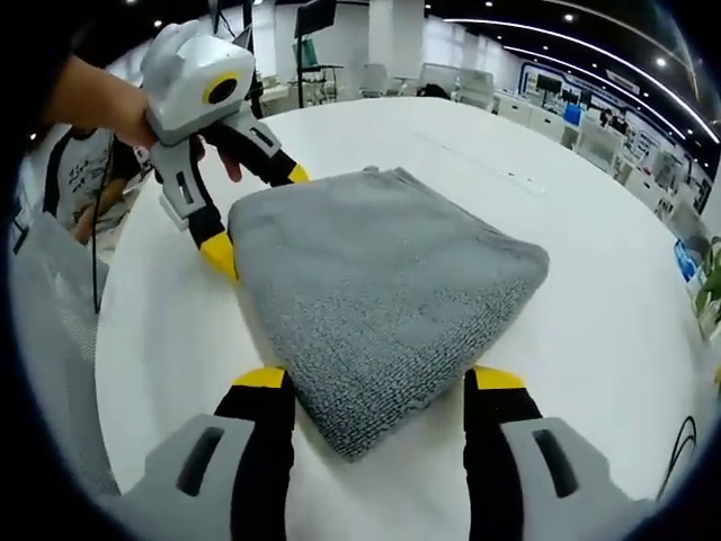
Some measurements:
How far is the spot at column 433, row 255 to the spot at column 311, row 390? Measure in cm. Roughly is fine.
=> 10 centimeters
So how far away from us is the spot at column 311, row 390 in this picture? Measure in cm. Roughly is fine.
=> 9 centimeters
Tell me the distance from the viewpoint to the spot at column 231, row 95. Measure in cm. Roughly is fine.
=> 12 centimeters
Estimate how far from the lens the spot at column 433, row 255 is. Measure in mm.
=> 141 millimeters
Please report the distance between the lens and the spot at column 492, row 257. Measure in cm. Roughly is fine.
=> 13 centimeters
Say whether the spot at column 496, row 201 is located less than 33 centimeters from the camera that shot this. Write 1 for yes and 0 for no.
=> 1
